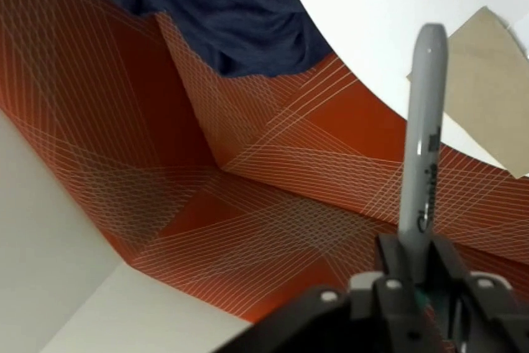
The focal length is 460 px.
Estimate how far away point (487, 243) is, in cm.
98.0
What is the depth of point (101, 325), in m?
1.320
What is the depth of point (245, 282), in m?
1.103
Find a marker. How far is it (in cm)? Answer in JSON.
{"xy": [424, 132], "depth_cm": 14.7}
